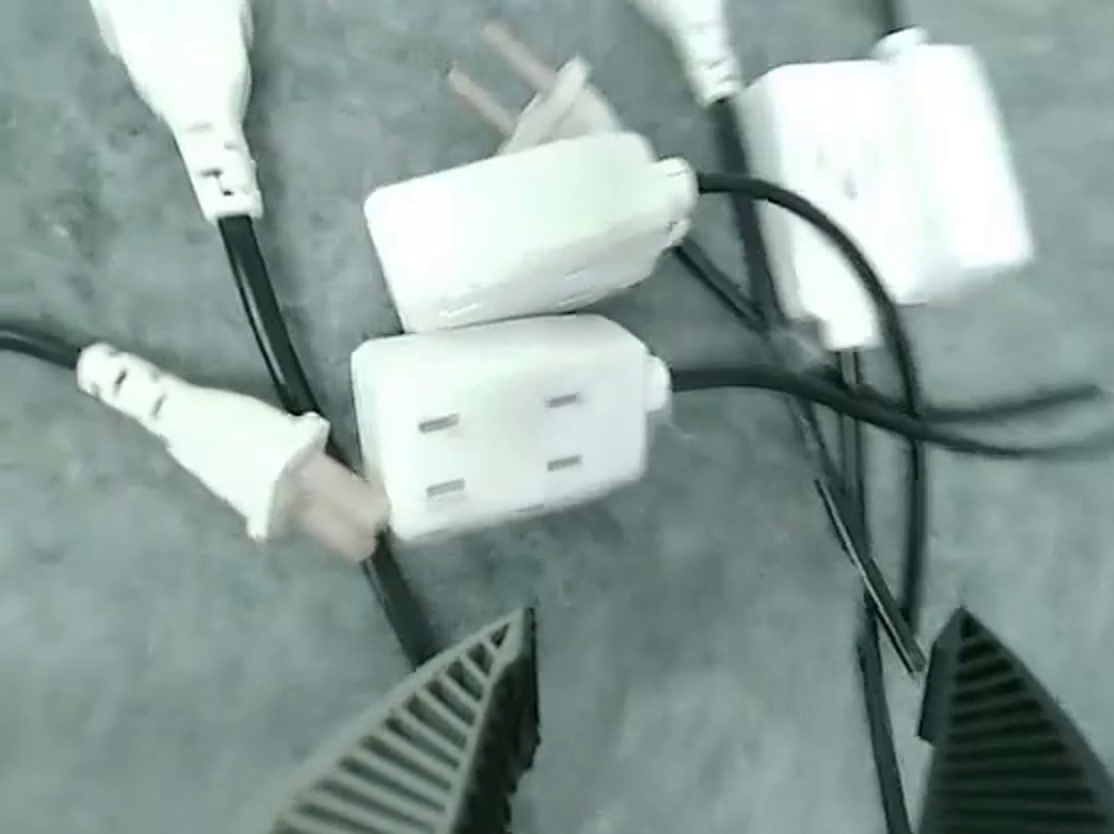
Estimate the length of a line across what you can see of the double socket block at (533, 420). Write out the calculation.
Real size ≈ 5.1 cm
Edge pixels: (360, 445), (669, 402)
Size in pixels = √((669 − 360)² + (445 − 402)²) = 312 px
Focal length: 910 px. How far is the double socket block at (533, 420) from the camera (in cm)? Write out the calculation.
Distance = focal length × real size / size in pixels = 910 × 5.1 / 312 = 14.9 cm
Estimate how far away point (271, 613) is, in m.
0.149
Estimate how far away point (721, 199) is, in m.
0.161
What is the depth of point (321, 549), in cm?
15.0
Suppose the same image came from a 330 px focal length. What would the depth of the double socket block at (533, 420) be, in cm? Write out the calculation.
Distance = focal length × real size / size in pixels = 330 × 5.1 / 312 = 5.4 cm
